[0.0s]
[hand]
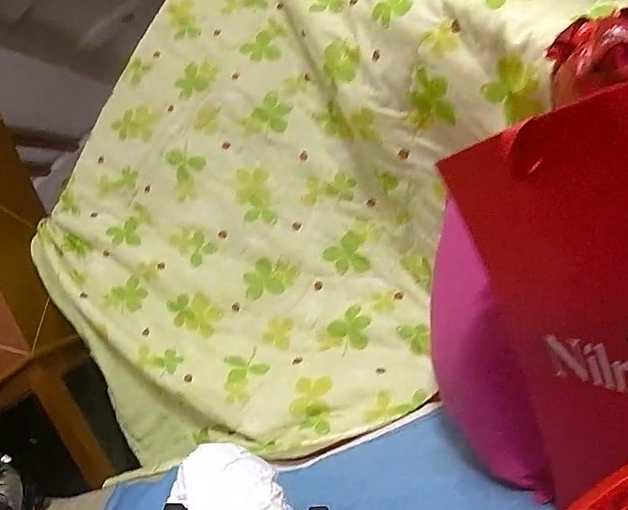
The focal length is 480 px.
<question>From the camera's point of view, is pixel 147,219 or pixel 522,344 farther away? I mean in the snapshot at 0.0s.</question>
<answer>Pixel 147,219.</answer>
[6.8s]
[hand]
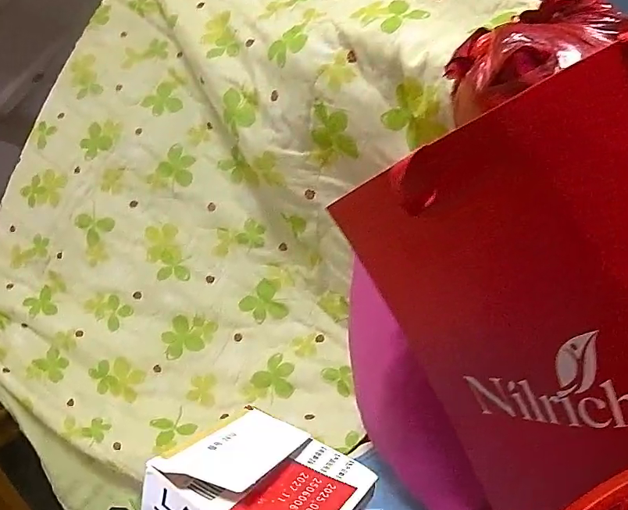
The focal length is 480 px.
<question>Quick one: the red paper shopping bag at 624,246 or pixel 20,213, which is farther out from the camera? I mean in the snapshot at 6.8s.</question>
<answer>Pixel 20,213.</answer>
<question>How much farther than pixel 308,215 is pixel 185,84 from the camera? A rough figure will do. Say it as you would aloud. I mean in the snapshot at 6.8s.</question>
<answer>Twenty-five centimetres.</answer>
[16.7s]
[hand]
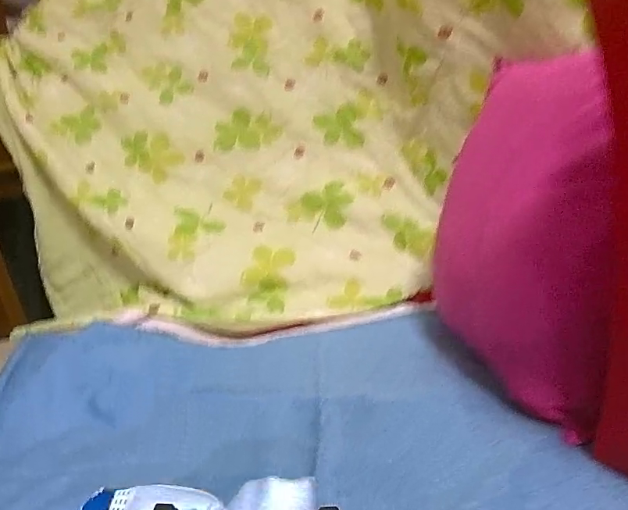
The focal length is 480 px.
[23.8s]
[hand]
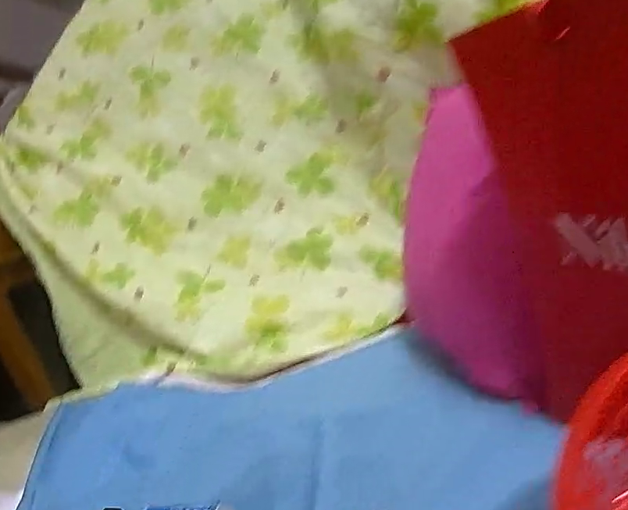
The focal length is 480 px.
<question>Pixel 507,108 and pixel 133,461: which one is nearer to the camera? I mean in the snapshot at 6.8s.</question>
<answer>Pixel 507,108.</answer>
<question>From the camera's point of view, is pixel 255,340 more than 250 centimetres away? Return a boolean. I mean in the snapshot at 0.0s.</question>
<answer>False</answer>
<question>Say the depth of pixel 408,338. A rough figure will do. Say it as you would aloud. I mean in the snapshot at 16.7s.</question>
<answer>Sixty centimetres.</answer>
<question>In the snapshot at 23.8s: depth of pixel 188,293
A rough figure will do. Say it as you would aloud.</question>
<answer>Ninety-eight centimetres.</answer>
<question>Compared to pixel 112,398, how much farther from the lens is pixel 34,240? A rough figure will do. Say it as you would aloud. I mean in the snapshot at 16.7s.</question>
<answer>Forty-six centimetres.</answer>
